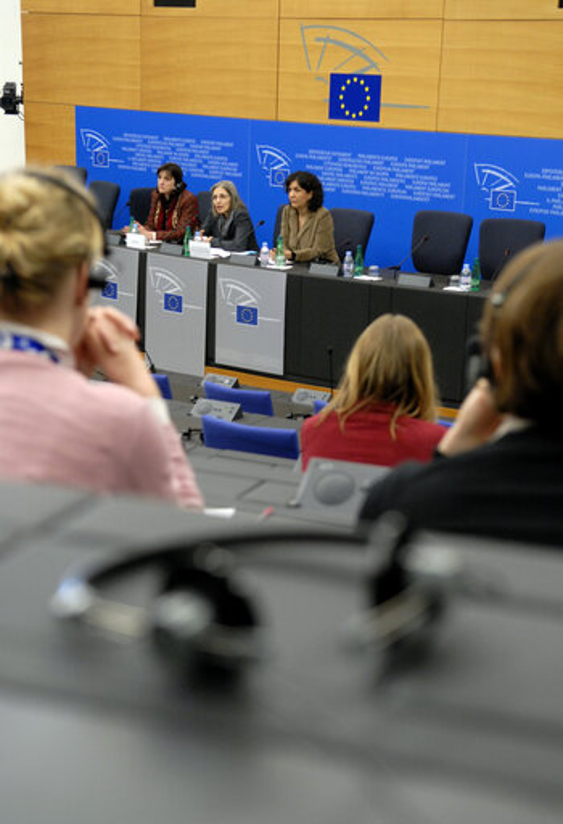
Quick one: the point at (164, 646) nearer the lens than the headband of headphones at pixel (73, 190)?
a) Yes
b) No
a)

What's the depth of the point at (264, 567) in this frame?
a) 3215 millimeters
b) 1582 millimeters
b)

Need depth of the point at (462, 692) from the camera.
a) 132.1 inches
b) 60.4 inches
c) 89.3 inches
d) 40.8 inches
b)

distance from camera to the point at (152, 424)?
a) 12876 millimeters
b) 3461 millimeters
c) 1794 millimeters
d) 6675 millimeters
c)

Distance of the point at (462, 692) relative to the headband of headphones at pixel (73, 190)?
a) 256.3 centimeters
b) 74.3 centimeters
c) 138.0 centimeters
b)

